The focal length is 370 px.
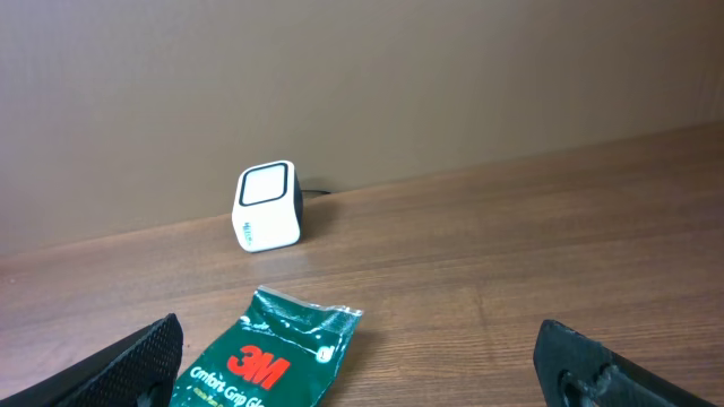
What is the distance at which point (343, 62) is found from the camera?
21.39 inches

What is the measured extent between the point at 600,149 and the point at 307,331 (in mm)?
520

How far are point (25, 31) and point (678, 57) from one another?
952 mm

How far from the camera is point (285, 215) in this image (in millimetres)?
494

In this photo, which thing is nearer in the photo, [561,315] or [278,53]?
[561,315]

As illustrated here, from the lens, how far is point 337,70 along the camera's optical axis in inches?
21.61

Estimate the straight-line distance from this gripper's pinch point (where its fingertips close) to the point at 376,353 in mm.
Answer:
241

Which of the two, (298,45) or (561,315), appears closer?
(561,315)

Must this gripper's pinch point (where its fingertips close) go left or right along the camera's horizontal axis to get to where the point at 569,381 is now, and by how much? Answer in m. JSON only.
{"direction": "right", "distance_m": 0.047}

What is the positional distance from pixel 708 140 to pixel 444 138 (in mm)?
367

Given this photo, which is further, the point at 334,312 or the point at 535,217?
the point at 535,217

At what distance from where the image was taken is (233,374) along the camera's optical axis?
308mm

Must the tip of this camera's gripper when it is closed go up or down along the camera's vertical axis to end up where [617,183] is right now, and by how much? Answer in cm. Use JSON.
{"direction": "up", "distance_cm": 5.9}

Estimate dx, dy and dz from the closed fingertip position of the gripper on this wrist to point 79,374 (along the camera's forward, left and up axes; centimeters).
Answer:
(-3.1, 4.9, 0.4)

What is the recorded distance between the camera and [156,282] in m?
0.507

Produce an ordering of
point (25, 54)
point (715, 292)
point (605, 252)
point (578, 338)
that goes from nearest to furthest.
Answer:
point (578, 338), point (715, 292), point (605, 252), point (25, 54)

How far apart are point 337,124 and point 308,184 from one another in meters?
0.120

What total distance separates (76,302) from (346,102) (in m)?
0.482

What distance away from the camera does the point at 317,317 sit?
1.112 ft

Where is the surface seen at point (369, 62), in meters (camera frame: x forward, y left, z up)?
(0.542, -0.016, 0.206)

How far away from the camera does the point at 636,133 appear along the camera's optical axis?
1.879ft

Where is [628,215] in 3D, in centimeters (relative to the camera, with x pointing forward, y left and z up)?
(40.5, -30.1, -1.5)

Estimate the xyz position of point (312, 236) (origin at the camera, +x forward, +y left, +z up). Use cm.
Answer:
(52.2, 6.5, -4.9)

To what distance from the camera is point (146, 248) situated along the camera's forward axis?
0.614m

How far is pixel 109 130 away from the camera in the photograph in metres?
0.609

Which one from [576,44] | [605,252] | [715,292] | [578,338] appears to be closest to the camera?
[578,338]

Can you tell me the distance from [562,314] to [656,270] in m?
0.104
